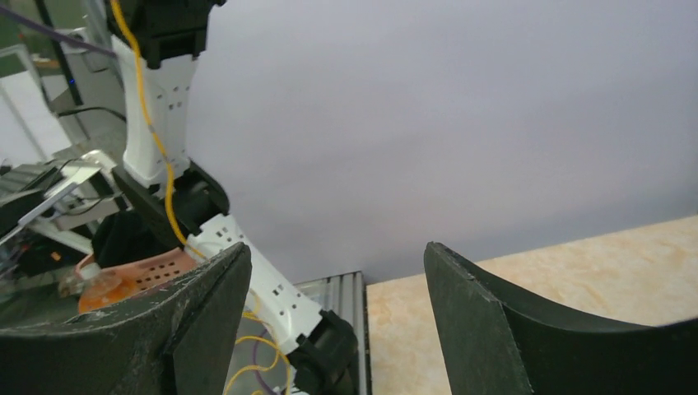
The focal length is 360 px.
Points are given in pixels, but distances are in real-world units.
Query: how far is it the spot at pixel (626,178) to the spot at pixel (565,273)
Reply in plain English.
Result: Looks like 250 mm.
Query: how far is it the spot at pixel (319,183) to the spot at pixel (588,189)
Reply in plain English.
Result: Looks like 544 mm.
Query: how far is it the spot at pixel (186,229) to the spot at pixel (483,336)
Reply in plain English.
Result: Looks like 423 mm.
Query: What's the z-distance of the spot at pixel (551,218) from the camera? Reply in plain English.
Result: About 739 mm.
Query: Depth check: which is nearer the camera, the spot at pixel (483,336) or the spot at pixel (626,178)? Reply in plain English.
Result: The spot at pixel (483,336) is closest.
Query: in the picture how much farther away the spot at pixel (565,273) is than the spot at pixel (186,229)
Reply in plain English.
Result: Roughly 193 mm farther from the camera.
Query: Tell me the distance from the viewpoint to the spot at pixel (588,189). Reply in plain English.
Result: The camera is 712 mm from the spot at pixel (588,189).
